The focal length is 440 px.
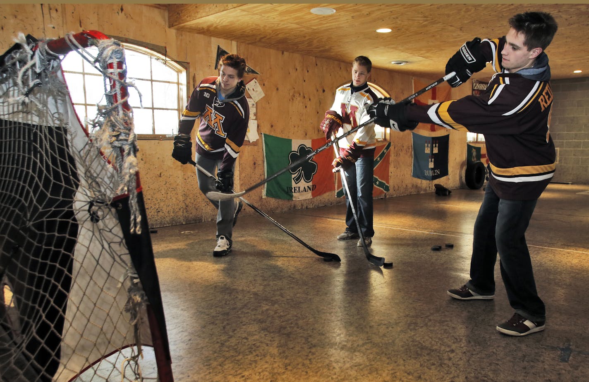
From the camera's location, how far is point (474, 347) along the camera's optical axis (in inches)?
69.2

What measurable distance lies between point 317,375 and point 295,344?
256mm

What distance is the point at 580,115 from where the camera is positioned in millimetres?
9891

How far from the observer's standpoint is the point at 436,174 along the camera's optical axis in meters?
8.36

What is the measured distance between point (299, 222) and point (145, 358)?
3163mm

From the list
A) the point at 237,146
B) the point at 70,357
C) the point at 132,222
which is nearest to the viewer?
the point at 132,222

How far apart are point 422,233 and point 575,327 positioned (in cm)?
220

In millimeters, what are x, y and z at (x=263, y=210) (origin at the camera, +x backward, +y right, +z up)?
(-5512, -394, -240)

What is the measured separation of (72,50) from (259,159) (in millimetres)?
4217

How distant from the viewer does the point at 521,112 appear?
176cm

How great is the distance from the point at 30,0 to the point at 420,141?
20.9 ft

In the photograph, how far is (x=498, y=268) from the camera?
114 inches

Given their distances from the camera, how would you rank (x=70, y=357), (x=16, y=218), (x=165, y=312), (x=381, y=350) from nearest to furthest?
(x=70, y=357)
(x=16, y=218)
(x=381, y=350)
(x=165, y=312)

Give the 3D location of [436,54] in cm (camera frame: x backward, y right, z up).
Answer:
(-602, 196, 189)

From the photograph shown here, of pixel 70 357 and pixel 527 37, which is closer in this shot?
pixel 70 357

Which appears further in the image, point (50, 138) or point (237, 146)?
point (237, 146)

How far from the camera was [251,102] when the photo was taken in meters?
5.29

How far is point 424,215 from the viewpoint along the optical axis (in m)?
5.30

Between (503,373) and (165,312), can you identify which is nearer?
(503,373)

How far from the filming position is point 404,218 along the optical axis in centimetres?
506

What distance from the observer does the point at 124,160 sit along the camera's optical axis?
3.45 feet

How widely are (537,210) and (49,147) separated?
18.7 ft

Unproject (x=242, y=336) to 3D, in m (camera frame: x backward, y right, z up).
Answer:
(-1.86, -0.22, -0.62)
